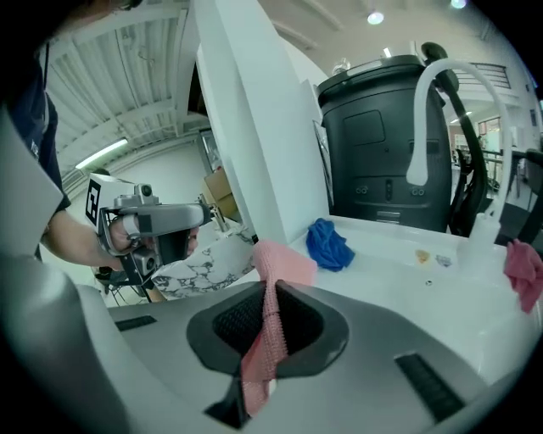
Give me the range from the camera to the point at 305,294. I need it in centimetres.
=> 7.8 centimeters from the camera.
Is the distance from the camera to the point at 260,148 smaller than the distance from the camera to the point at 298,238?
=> Yes.
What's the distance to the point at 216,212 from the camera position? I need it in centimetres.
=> Its depth is about 65.2 centimeters.
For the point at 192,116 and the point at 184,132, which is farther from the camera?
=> The point at 184,132 is further away.
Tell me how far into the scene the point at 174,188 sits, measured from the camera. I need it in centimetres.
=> Its depth is about 269.1 centimeters.
